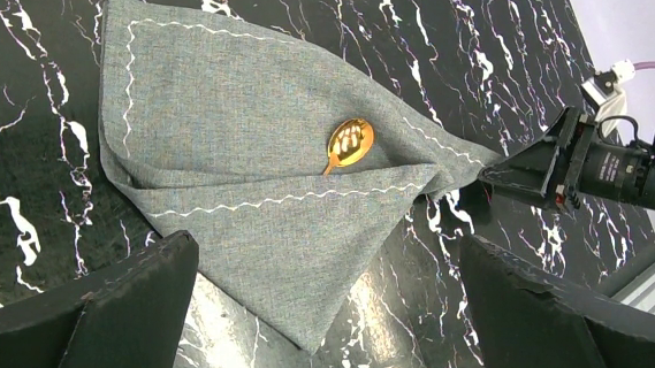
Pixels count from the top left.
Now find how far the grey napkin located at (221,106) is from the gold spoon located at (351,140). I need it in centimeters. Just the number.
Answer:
13.2
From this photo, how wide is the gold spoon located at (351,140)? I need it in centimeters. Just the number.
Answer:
3.6
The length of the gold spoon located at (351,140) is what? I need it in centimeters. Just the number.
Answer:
6.1
